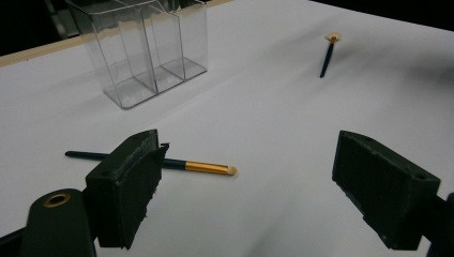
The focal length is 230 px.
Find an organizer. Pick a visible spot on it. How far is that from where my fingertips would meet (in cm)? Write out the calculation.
Where the fingertips would meet: at (248, 141), depth ≈ 11.2 cm
Organizer: at (144, 39), depth ≈ 22.6 cm
Forward = object depth - fingertip depth = 22.6 - 11.2 = 11.4 cm
Right of the fingertips ≈ -9.1 cm
Down from the fingertips ≈ -9.4 cm
Distance = √(forward² + right² + down²) = √(11.4² + (-9.1)² + (-9.4)²) = 17.4 cm
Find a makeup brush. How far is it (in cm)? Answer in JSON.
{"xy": [172, 164], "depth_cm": 19.7}
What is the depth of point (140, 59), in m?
0.23
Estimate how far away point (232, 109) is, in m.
0.26
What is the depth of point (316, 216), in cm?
17.0
